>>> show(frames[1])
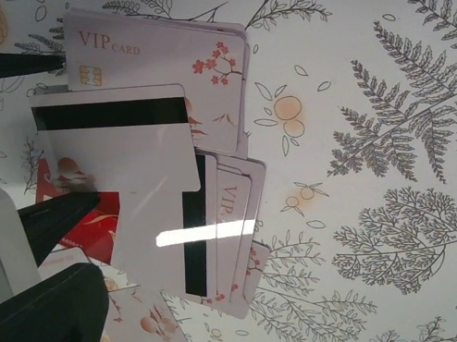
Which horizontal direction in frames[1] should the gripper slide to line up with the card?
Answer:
left
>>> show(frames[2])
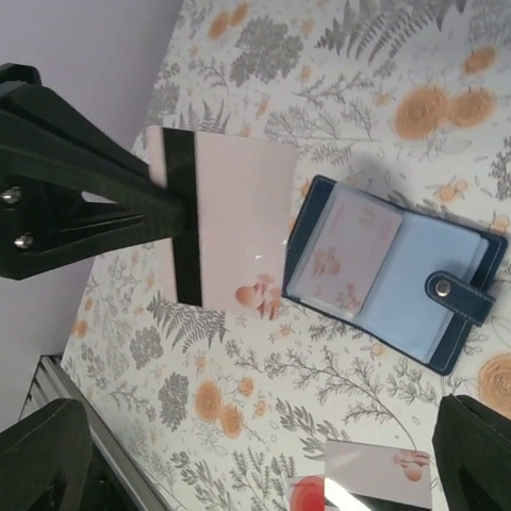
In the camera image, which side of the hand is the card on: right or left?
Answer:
right
